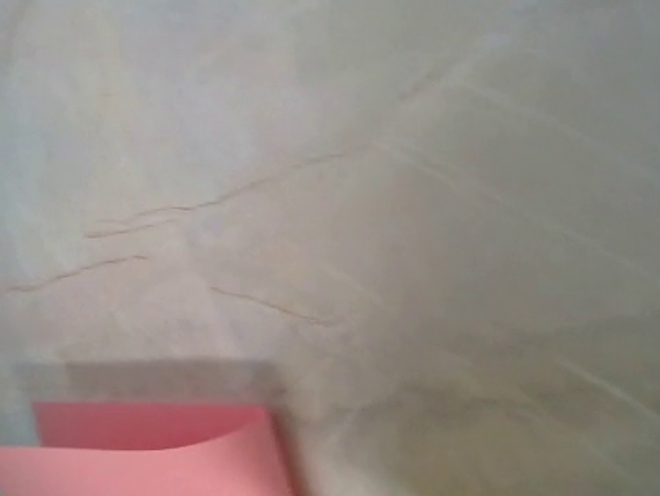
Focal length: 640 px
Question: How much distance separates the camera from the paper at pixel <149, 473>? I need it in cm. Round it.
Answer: 12 centimetres

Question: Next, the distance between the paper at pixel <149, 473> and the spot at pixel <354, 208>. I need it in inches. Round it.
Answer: 3 inches

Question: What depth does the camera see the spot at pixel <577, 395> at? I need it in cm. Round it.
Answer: 8 centimetres

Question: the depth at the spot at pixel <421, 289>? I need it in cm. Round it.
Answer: 9 centimetres

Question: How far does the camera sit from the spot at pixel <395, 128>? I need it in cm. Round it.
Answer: 9 centimetres

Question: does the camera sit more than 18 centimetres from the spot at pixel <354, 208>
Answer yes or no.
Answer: No

